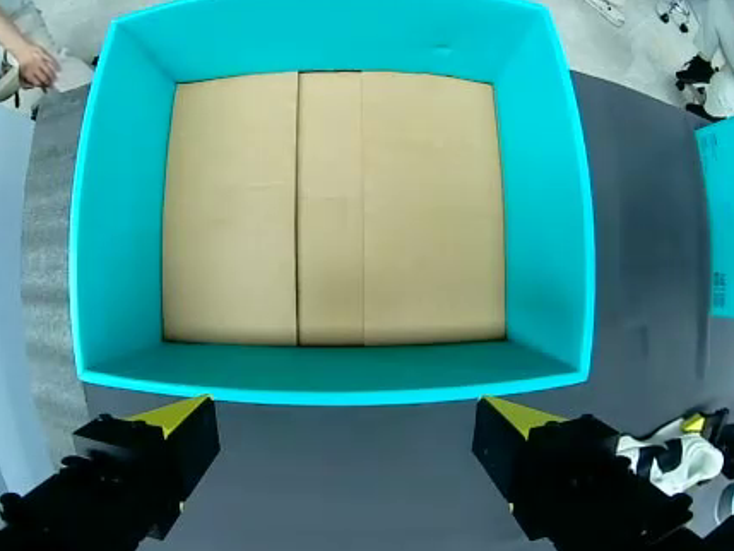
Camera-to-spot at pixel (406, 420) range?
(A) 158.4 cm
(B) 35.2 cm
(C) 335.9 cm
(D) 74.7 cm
B
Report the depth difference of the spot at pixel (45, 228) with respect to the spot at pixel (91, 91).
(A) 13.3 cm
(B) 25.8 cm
A
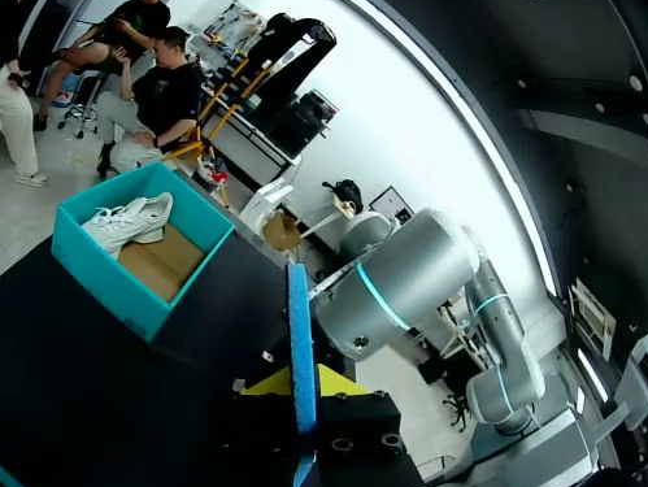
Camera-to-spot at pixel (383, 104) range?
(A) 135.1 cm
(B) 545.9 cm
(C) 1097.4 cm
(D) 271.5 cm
D
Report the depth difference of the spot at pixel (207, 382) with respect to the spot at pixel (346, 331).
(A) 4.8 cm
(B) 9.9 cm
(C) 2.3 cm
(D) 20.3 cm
D
